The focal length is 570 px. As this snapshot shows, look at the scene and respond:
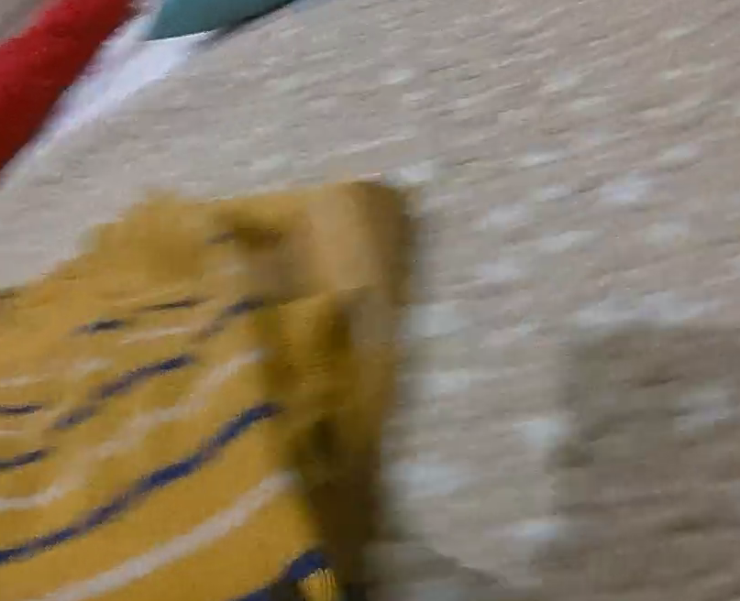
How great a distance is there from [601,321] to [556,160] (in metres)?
0.090

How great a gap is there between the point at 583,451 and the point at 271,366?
99 millimetres

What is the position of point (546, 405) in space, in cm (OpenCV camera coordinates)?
(5.3, 2.9, 16.0)

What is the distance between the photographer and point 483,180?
240 mm

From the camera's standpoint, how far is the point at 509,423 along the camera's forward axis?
0.161 metres

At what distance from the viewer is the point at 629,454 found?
0.462ft

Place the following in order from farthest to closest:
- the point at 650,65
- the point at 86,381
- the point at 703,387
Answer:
the point at 650,65 > the point at 86,381 > the point at 703,387

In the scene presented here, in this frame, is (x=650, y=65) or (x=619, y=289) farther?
(x=650, y=65)

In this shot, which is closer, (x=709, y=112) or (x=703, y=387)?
(x=703, y=387)

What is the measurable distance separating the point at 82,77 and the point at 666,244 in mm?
946

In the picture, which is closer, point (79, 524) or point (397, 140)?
point (79, 524)

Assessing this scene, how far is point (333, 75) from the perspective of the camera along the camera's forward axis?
0.367 meters

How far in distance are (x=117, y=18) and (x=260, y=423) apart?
111.2 cm

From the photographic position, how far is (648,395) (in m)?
0.150

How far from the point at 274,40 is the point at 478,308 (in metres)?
0.377

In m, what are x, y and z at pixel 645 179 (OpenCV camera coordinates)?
(0.110, -0.055, 0.207)

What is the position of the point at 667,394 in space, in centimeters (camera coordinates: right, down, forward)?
(8.7, 2.2, 14.8)

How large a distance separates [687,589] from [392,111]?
271mm

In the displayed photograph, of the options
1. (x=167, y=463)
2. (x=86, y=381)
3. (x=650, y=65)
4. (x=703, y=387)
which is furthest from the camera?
(x=650, y=65)

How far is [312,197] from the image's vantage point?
0.239 m

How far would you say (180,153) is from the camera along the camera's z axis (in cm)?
38.8

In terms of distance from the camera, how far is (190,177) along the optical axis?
1.162 ft

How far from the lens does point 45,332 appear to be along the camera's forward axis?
0.870 ft
